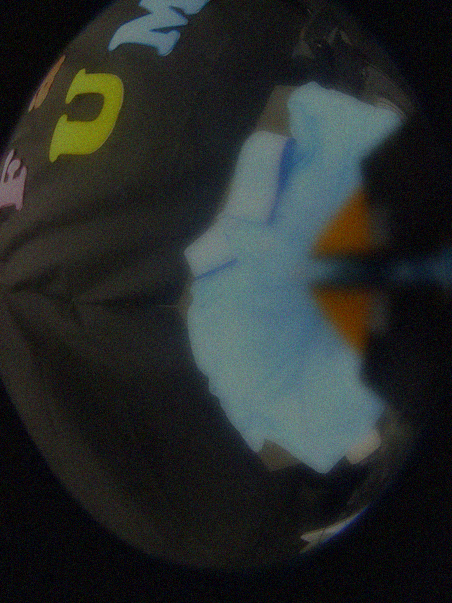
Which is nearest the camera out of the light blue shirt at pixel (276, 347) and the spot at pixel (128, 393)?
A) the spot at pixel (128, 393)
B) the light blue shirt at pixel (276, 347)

B

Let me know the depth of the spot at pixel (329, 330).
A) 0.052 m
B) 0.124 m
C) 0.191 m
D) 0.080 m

B

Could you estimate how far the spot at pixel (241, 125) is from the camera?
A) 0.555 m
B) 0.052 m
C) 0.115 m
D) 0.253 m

A

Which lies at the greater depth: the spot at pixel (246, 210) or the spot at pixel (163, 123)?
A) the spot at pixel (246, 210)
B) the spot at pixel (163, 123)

B

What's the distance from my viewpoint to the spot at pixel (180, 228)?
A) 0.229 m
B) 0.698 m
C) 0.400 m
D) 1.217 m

B

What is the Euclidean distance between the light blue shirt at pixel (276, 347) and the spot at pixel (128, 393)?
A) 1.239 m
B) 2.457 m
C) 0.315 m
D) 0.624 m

D

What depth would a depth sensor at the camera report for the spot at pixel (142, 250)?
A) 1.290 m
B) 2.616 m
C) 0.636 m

C

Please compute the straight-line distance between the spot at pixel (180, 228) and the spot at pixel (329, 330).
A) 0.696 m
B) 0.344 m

A

